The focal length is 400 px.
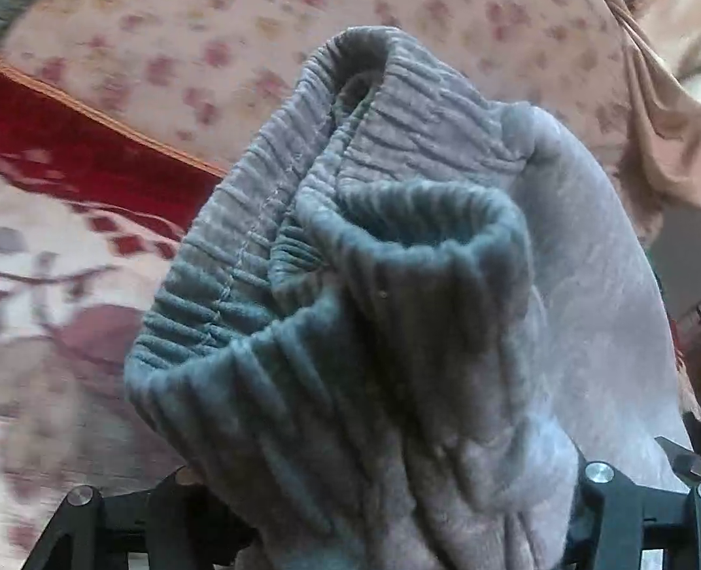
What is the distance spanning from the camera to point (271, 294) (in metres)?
0.08

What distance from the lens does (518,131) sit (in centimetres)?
9.1

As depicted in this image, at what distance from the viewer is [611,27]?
0.44m

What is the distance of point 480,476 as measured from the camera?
0.200 ft

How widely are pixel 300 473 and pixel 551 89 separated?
23.41 inches

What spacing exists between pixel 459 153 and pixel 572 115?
56.7 centimetres

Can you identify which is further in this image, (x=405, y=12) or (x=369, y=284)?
(x=405, y=12)

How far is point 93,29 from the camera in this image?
0.870 ft

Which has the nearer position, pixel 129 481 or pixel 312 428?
pixel 312 428

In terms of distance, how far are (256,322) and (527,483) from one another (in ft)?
0.20

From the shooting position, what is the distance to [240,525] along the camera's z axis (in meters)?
0.08

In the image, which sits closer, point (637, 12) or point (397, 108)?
point (397, 108)

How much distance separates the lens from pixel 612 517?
0.06 m

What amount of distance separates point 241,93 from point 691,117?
26.94 inches

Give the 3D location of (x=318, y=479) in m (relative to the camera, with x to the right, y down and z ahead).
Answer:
(-0.007, 0.035, 0.067)

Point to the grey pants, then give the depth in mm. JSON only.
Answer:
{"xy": [383, 306], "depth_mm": 61}

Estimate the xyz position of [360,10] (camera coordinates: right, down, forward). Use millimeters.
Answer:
(3, -291, 356)

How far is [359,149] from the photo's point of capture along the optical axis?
83 mm
